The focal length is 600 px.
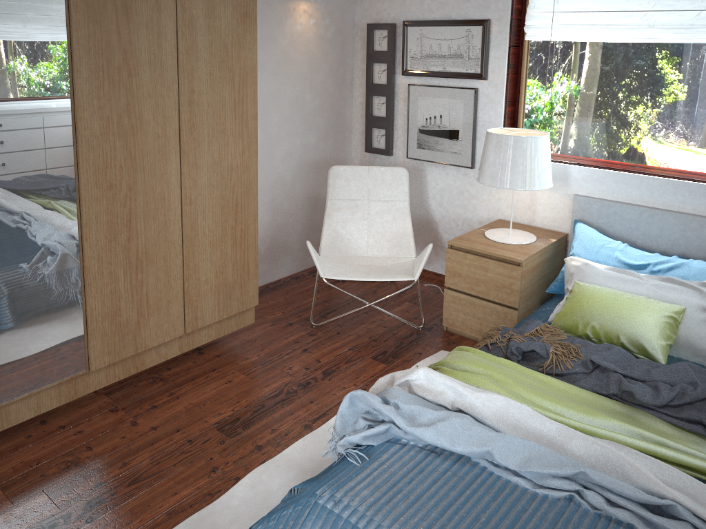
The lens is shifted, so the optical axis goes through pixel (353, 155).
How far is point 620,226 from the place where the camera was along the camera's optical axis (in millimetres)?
3217

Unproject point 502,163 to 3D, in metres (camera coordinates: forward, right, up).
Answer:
(3.11, 0.78, -0.04)

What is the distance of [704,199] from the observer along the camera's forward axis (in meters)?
2.98

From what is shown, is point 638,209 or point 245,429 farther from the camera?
point 638,209

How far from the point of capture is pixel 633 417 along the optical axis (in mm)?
1936

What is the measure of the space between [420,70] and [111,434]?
8.73ft

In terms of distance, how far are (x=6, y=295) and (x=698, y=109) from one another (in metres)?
3.22

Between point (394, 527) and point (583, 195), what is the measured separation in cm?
228

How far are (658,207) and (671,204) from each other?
62 mm

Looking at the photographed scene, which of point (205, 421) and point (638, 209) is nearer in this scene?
point (205, 421)

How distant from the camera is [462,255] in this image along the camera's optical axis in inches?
125

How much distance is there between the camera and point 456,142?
3.81 metres

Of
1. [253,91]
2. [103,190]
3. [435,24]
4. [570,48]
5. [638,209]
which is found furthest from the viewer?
[435,24]

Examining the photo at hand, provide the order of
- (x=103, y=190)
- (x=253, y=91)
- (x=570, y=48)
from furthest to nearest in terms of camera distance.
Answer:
1. (x=570, y=48)
2. (x=253, y=91)
3. (x=103, y=190)

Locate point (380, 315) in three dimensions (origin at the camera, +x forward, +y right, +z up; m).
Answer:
(3.50, 0.16, -0.93)

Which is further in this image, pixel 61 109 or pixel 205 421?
pixel 205 421

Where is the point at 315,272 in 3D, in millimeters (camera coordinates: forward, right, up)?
(4141, -259, -806)

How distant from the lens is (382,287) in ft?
12.8

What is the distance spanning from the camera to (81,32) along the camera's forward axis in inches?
86.3

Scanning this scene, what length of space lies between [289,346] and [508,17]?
2.22m

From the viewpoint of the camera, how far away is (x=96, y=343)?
2.40 m

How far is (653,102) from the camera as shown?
3.20 metres

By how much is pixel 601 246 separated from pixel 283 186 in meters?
1.94
